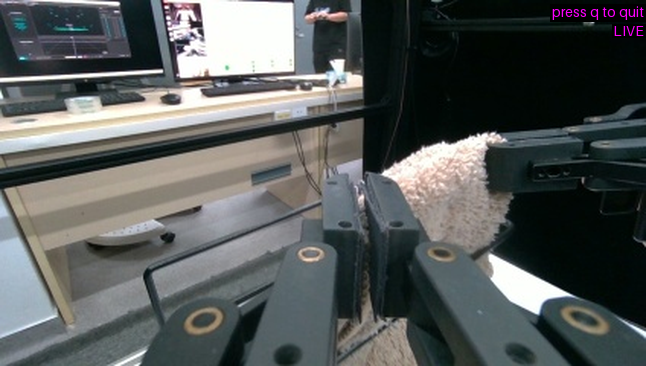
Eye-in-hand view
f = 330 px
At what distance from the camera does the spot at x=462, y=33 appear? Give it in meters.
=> 1.28 meters.
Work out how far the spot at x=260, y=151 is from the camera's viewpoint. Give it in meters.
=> 1.50 meters.
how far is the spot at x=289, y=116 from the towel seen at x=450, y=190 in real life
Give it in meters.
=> 1.37 meters.
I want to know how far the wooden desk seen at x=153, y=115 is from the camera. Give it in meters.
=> 1.16 meters.
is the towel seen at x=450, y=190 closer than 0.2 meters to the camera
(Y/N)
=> Y.
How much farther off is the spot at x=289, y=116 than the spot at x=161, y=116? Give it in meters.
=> 0.31 meters.
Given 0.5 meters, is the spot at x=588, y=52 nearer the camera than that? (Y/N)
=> N.
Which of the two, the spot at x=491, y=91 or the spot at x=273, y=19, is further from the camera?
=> The spot at x=273, y=19.
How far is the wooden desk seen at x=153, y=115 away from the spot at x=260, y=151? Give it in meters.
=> 0.48 meters.
